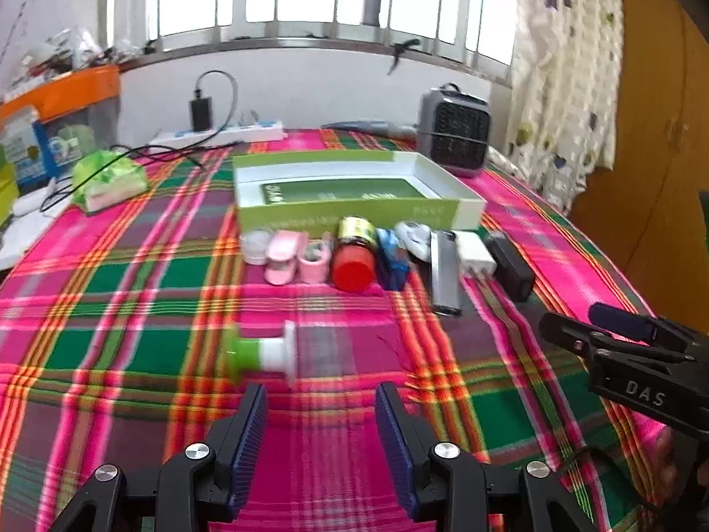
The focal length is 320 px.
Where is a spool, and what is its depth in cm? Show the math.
Location: (275, 355)
Opposite edges: (223, 354), (296, 354)
Apparent size = 296 − 223 = 73 px
Actual size ≈ 3.4 cm
Distance = focal length × actual size / apparent size = 320 × 3.4 / 73 = 14.9 cm
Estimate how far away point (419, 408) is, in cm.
15.2
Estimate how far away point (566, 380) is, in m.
0.16
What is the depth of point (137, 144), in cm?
61.5
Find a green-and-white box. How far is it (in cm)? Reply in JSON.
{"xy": [304, 191], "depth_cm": 32.9}
